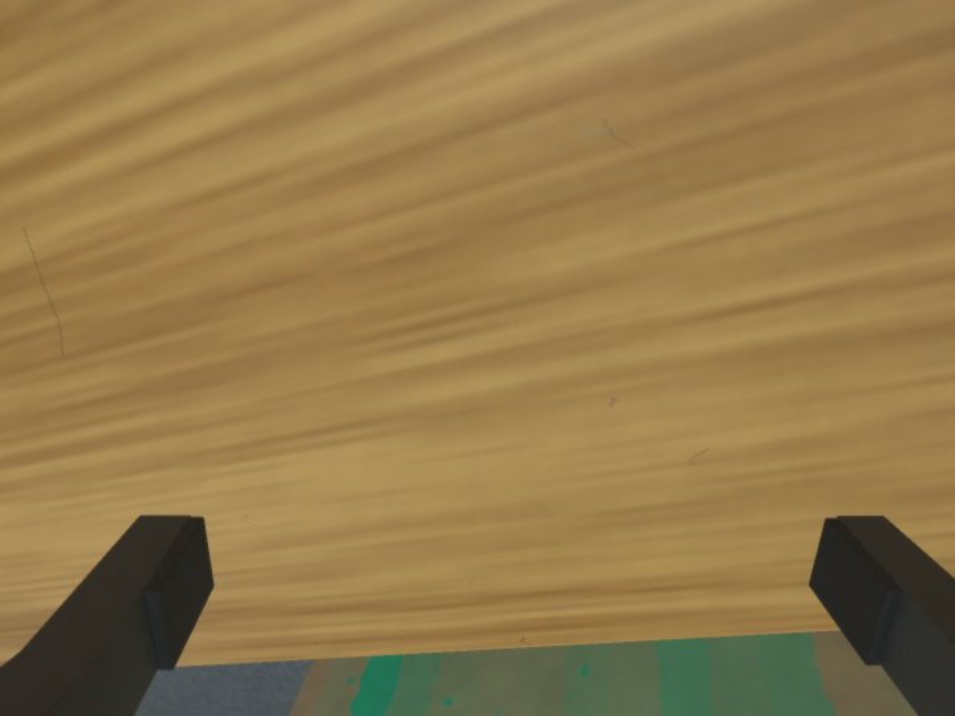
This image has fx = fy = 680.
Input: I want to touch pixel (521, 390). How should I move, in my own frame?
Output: 0.3 cm right; 1.3 cm up; 2.9 cm forward
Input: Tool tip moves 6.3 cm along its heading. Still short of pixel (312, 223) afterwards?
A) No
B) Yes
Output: A)
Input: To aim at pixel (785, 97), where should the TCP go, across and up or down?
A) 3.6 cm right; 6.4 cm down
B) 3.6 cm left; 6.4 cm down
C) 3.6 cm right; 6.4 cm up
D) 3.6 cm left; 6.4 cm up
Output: C)
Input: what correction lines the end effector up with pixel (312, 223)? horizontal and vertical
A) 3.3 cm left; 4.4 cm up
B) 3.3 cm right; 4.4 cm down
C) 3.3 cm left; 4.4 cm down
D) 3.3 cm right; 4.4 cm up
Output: A)
